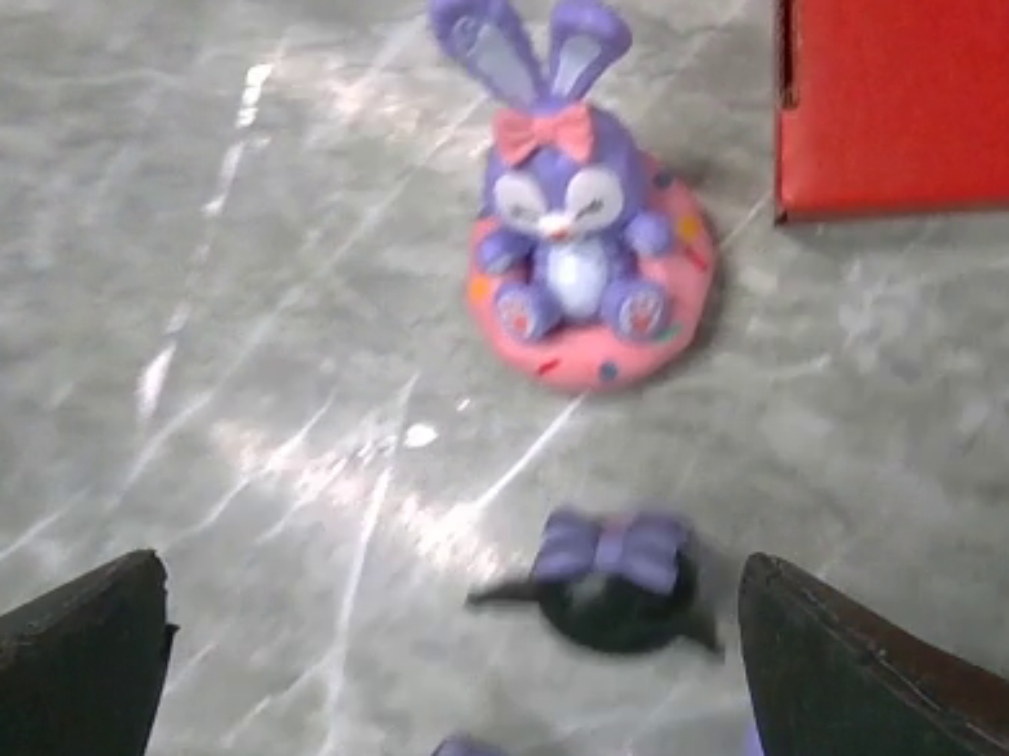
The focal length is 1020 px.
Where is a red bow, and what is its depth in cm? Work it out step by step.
Location: (522, 135)
Opposite edges: (493, 136), (591, 132)
Size in the image = √((591 − 493)² + (136 − 132)²) = 98 px
True size ≈ 2.1 cm
Distance = focal length × true size ÷ size in the image = 1020 × 2.1 ÷ 98 = 21.9 cm
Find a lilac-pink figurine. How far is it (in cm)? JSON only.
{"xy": [589, 279], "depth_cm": 23.9}
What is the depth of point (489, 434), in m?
0.277
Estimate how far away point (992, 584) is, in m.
0.242
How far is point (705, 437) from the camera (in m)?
0.260
